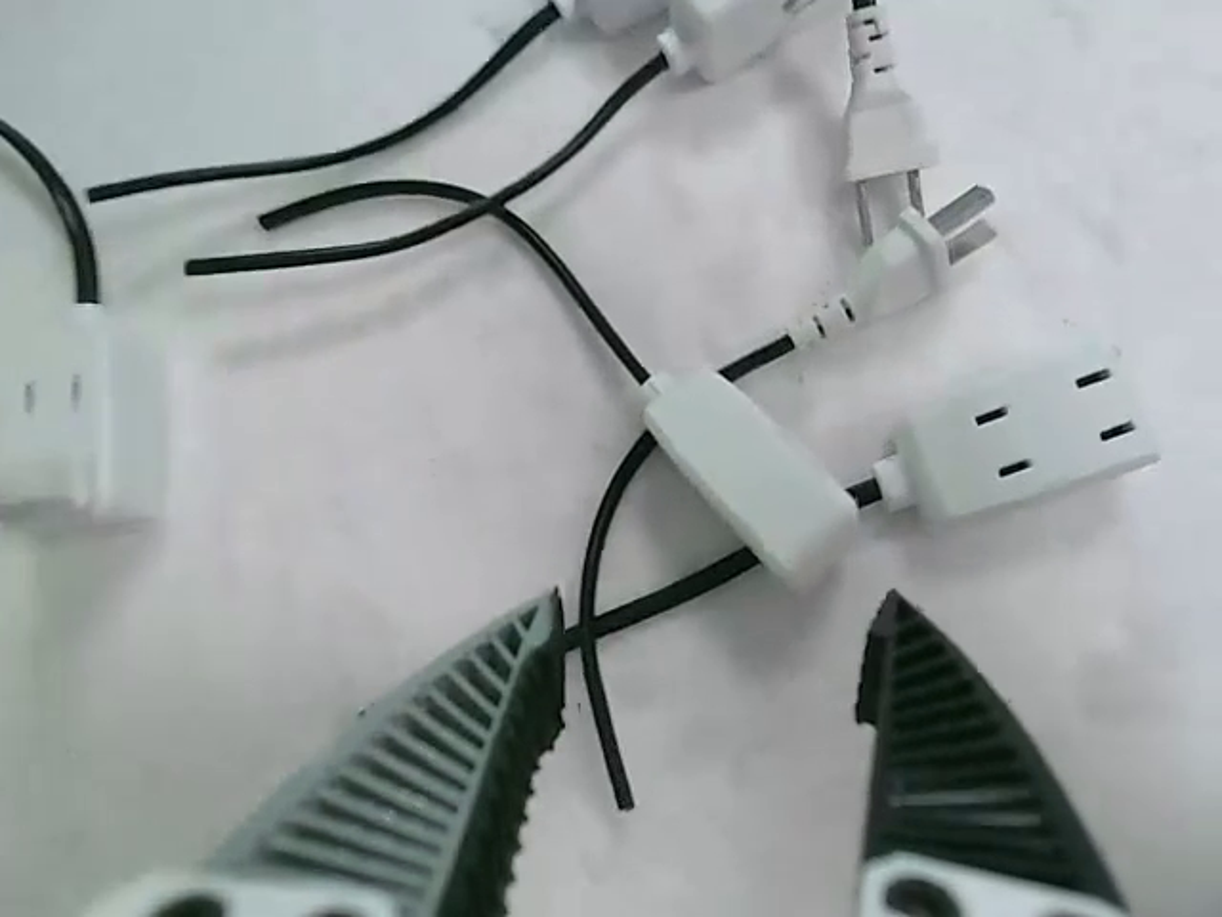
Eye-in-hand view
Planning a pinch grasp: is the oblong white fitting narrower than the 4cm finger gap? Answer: yes
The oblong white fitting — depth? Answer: roughly 18.6cm
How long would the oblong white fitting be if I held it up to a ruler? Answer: roughly 5.4cm
